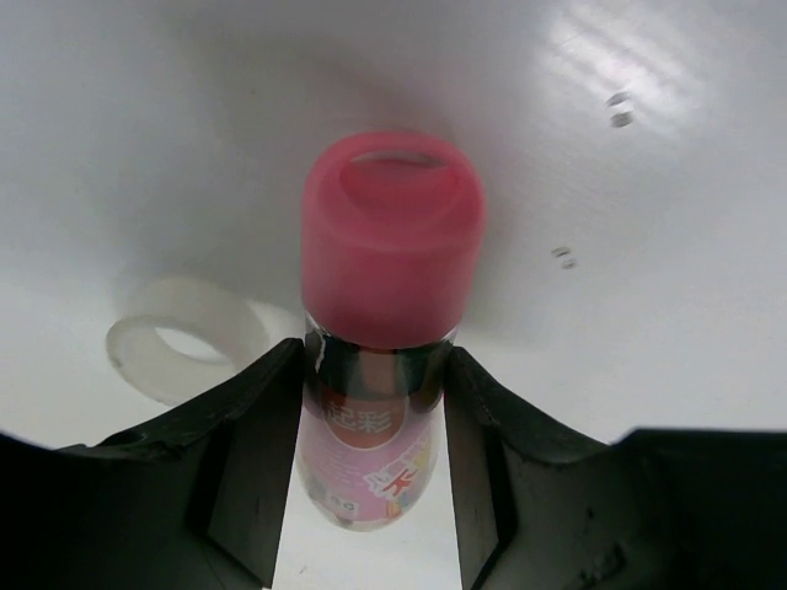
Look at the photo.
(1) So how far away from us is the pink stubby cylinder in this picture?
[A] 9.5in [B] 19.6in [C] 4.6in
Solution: C
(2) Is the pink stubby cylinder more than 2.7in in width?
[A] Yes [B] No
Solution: B
